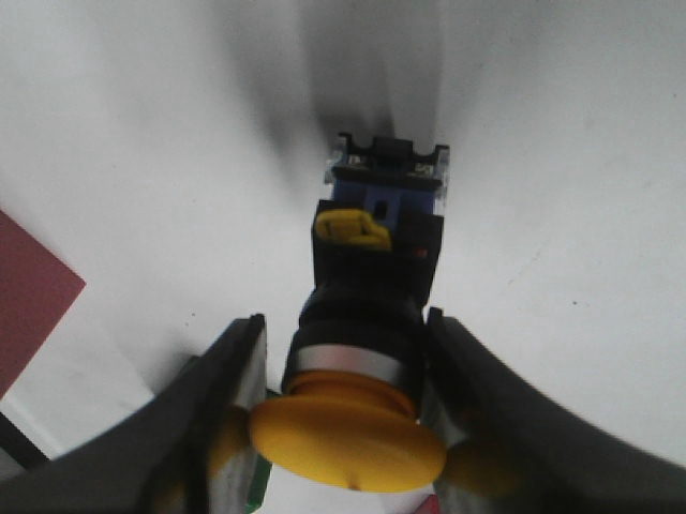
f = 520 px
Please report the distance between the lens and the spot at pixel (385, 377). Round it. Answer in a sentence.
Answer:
The spot at pixel (385, 377) has a depth from the camera of 10 centimetres.
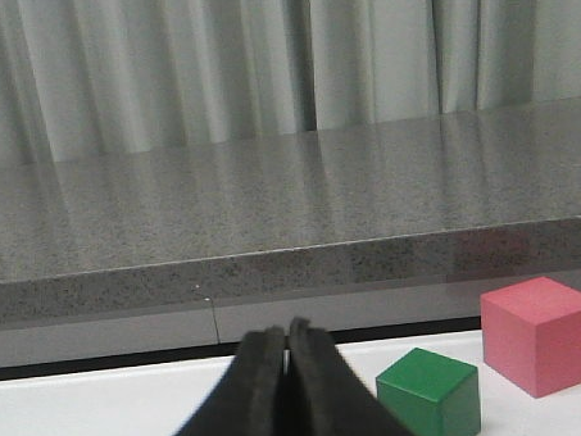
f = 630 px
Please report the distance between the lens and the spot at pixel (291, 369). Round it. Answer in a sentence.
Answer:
The spot at pixel (291, 369) has a depth from the camera of 11 centimetres.
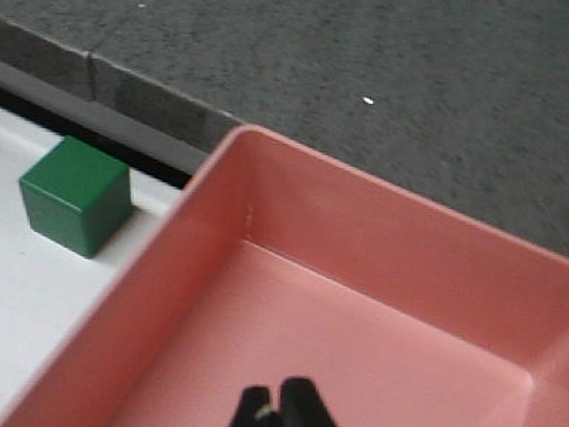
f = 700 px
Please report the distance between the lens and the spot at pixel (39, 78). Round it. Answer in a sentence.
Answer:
The spot at pixel (39, 78) has a depth from the camera of 48 centimetres.
